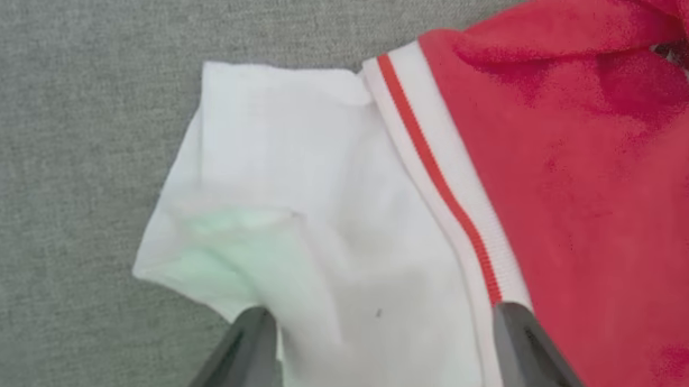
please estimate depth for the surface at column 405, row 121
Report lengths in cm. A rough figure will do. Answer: 15 centimetres
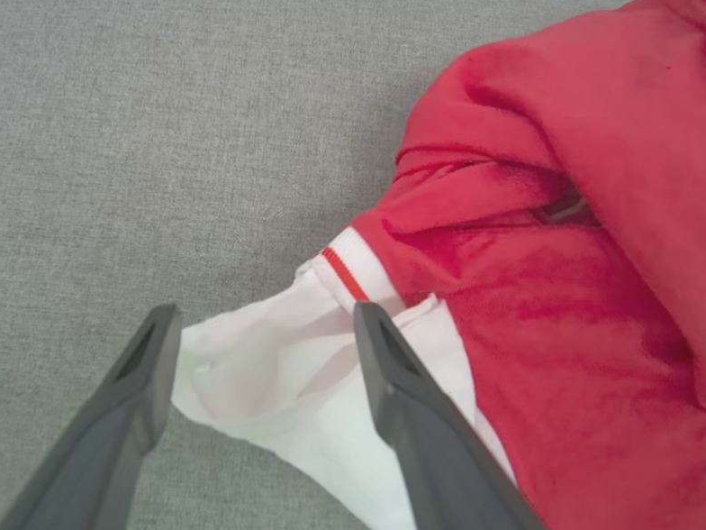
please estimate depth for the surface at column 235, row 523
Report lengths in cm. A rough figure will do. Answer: 16 centimetres
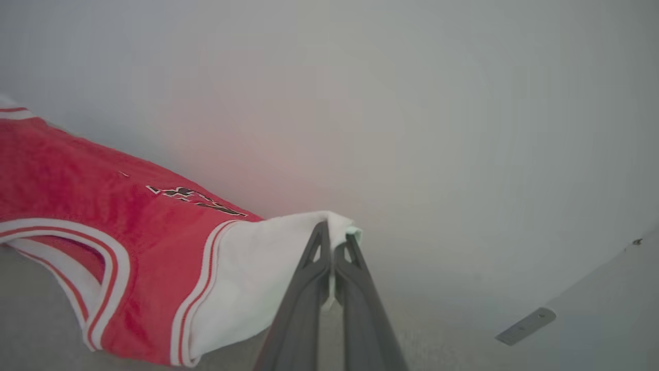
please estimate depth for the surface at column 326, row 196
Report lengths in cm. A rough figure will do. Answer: 37 centimetres
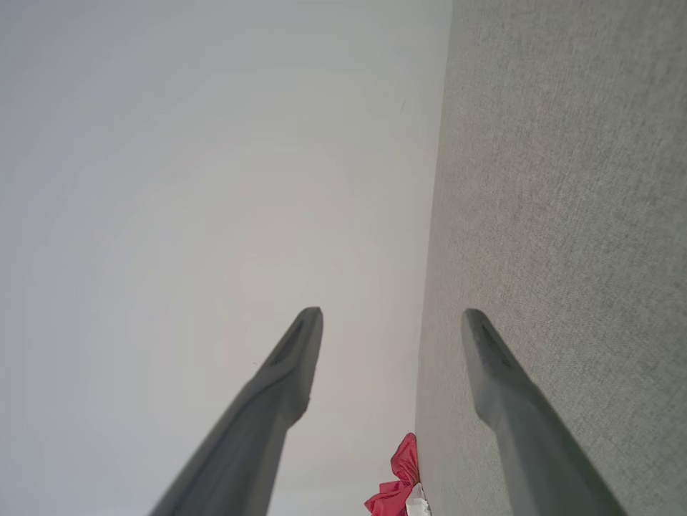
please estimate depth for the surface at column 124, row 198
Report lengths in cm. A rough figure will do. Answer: 60 centimetres
